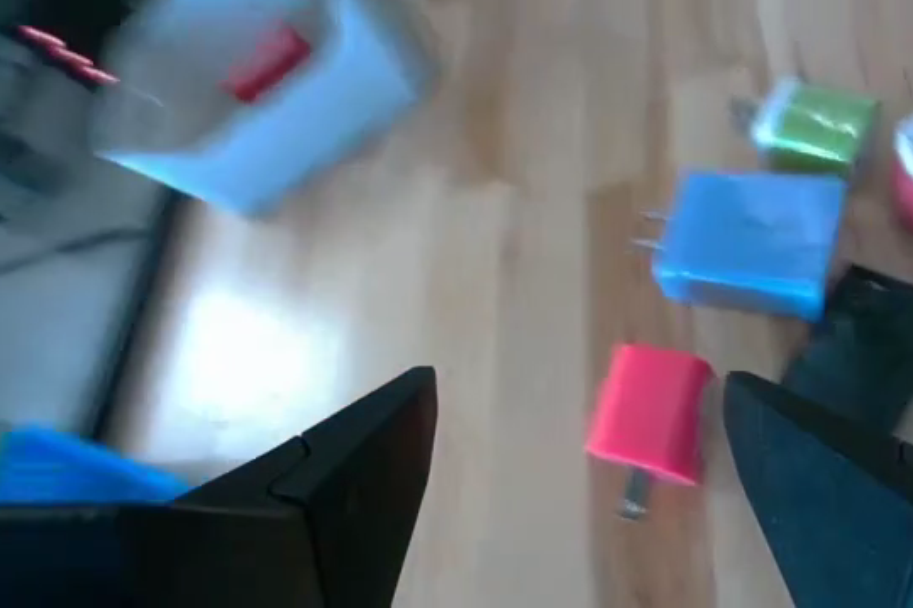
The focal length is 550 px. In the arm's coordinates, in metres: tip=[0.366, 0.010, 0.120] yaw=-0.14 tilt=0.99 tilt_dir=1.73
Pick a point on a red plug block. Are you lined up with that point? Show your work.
Red plug block: pixel (654, 410)
Where the gripper would land if lowered vertically: (683, 512)
Gap right in the image ≈ 0.002 m
Gap up in the image ≈ 0.024 m
Image right, in the arm's axes = (cos(yaw), sin(yaw)) = (cos(-0.14), sin(-0.14)) = (0.990, -0.140)
Image up, in the arm's axes = (-sin(yaw), cos(yaw)) = (0.140, 0.990)
Move = gap right × image right + gap up × image up = 0.002 × (0.990, -0.140) + 0.024 × (0.140, 0.990) = (0.005, 0.023) m
New position = tip + move = (0.366, 0.010) + (0.005, 0.023) = (0.371, 0.033) m
Distance to move = √(0.005² + 0.023²) = 0.024 m
Lined up (within 0.02 m)? 0.024 ≥ 0.02, so no
